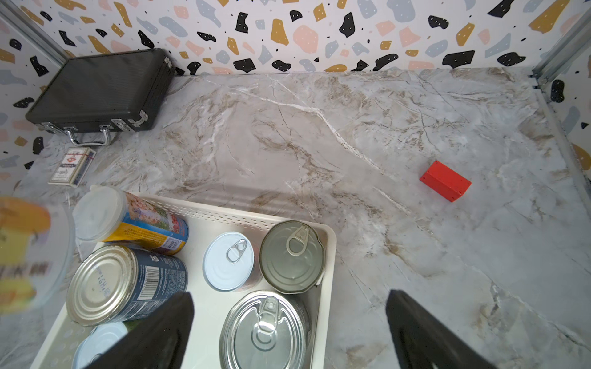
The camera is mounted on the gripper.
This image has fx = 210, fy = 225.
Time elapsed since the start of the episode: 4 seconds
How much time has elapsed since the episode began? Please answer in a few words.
4 seconds
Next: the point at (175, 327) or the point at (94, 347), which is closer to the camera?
The point at (175, 327)
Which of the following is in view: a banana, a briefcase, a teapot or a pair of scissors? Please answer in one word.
Briefcase
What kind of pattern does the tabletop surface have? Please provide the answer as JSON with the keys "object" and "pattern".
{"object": "tabletop", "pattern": "marbled with veins"}
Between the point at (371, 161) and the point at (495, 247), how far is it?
8 in
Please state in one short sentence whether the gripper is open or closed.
The gripper is open.
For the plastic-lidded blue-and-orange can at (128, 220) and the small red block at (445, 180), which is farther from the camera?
The small red block
